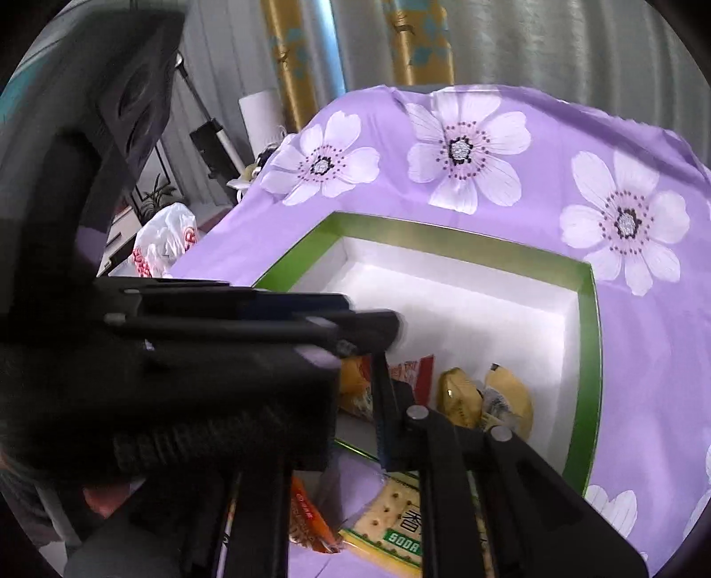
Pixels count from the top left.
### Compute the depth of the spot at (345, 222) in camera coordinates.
It's roughly 11.5 inches from the lens.

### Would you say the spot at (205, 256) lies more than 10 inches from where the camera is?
Yes.

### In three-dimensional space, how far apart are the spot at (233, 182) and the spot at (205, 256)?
approx 11.3 inches

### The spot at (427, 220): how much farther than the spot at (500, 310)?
5.1 inches farther.

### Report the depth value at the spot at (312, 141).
Around 20.8 inches.

